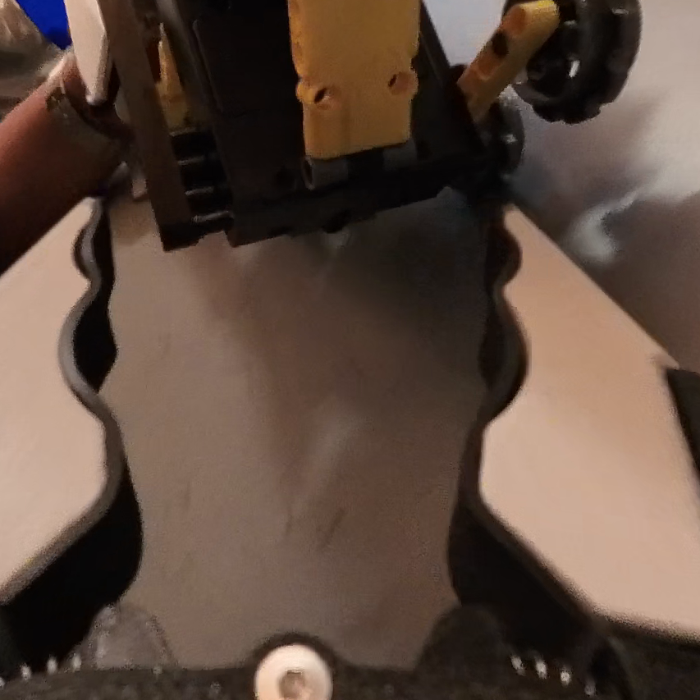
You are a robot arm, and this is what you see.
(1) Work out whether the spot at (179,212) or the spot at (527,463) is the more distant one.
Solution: the spot at (179,212)
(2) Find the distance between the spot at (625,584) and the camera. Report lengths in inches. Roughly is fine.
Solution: 3 inches
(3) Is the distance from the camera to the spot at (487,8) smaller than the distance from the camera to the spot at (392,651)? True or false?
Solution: false
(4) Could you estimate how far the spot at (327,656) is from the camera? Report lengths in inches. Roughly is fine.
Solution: 7 inches
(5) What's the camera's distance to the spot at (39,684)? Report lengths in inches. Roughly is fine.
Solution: 2 inches
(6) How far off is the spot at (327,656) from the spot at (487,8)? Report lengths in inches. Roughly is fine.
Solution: 9 inches
